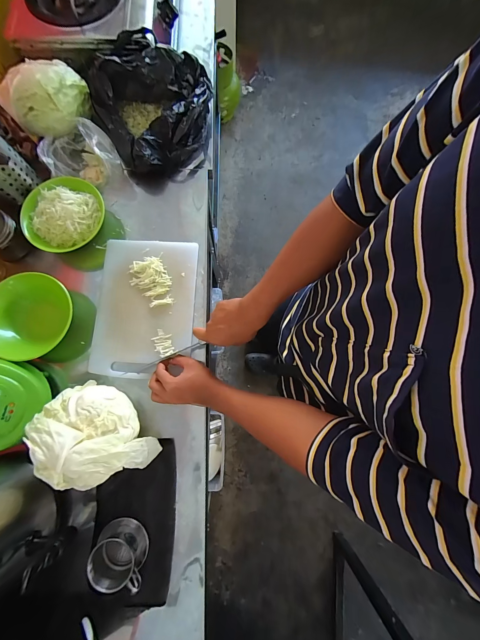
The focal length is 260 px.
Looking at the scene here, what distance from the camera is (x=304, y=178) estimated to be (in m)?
1.503

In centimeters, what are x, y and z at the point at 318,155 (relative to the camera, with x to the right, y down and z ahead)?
(44.8, -94.1, 150.6)

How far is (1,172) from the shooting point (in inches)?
20.11

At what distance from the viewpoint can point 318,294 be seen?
403mm

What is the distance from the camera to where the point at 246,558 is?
45.43 inches

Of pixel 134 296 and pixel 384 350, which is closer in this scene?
pixel 384 350

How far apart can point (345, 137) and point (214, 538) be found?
2.194 m

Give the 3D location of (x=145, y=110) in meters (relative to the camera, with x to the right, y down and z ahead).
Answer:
(-0.231, -0.512, 0.642)

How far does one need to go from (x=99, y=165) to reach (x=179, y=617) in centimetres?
94.2

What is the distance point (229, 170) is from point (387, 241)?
1504mm

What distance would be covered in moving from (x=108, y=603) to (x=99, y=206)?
29.42 inches

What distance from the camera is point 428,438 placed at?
21.8 cm

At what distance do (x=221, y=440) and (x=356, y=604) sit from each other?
925mm

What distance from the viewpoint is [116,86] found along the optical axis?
23.09 inches

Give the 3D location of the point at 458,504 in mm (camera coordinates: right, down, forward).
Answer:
(168, 143, 203)

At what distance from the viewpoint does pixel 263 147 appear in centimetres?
151.3

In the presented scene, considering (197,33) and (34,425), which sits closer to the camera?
(34,425)

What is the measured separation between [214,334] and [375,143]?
1.182ft

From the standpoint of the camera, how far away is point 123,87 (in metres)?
0.586

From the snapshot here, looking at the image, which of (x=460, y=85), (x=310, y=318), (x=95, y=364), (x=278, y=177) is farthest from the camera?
(x=278, y=177)

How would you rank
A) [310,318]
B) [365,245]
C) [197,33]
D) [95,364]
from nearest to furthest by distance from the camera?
[365,245] < [310,318] < [95,364] < [197,33]

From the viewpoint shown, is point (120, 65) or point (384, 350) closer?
point (384, 350)

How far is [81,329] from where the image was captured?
59.3 cm
